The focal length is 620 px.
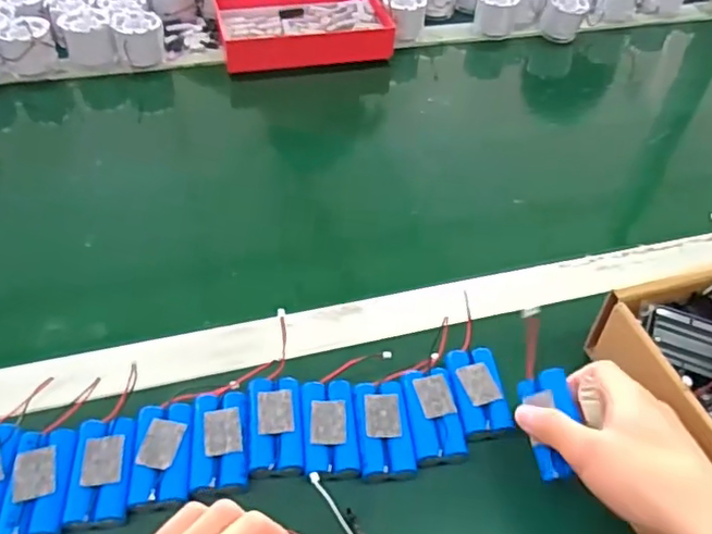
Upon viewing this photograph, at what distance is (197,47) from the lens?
792 mm

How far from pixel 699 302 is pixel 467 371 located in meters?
0.18

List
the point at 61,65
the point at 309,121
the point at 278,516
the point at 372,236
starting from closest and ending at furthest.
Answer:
the point at 278,516 → the point at 61,65 → the point at 309,121 → the point at 372,236

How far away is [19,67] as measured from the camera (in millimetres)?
721

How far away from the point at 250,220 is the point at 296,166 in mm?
171

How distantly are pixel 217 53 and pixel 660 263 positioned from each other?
1.879ft

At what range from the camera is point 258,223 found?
4.909 ft

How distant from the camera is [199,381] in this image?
461 mm

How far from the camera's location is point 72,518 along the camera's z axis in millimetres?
382

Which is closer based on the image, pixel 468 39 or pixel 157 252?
pixel 468 39

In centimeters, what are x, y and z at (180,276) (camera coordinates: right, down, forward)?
(-39.0, 2.1, 139.0)

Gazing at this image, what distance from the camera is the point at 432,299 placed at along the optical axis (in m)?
0.52

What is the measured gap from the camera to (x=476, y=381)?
45.4 centimetres

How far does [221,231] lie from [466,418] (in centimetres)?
110.2

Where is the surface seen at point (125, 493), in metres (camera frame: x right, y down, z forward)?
(-0.143, 0.140, 0.394)

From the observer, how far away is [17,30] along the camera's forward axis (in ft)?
2.29

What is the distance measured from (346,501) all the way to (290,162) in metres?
1.11

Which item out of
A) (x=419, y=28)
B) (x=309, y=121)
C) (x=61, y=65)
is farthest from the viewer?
(x=309, y=121)

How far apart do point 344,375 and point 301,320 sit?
73 mm

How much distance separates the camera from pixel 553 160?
1.33 meters

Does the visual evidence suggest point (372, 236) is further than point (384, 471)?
Yes

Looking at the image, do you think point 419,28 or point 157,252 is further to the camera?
point 157,252

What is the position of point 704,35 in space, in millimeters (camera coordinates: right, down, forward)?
(570, -379, 996)
